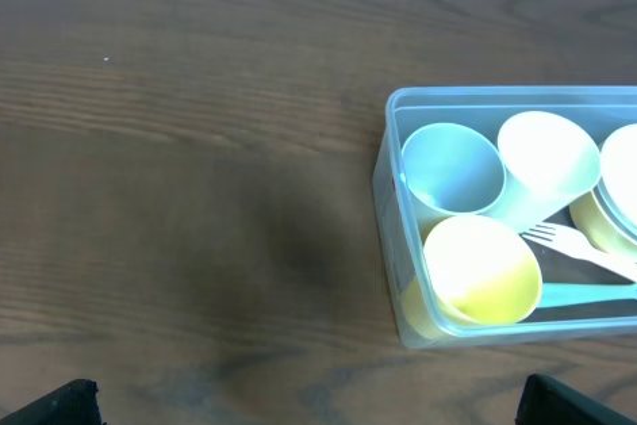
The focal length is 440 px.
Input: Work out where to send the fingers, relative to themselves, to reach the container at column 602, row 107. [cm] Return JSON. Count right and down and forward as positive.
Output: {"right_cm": 24.5, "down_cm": -1.6, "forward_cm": 29.8}
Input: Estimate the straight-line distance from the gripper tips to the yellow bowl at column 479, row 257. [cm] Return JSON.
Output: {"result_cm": 24.2}
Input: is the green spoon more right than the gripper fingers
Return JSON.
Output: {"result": true}
